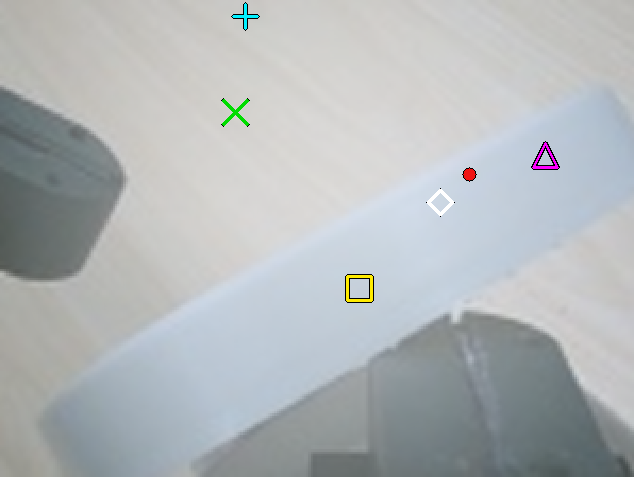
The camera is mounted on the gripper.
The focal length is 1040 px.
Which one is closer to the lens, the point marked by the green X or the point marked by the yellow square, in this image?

Of the point marked by the green X and the point marked by the yellow square, the shallower in depth is the point marked by the yellow square.

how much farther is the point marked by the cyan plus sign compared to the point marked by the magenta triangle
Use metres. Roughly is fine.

Taking the point marked by the magenta triangle as the reference, the point marked by the cyan plus sign is farther away by 0.33 metres.

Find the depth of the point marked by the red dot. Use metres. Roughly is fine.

The distance from the camera to the point marked by the red dot comes out to 0.10 metres.

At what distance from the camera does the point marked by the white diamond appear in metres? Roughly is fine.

The depth at the point marked by the white diamond is 0.09 metres.

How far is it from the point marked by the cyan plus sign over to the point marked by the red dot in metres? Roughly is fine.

The vector from the point marked by the cyan plus sign to the point marked by the red dot has a length of 0.34 metres.

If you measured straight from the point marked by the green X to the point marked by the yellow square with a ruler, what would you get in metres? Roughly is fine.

Measured in 3D, the distance from the point marked by the green X to the point marked by the yellow square is 0.30 metres.

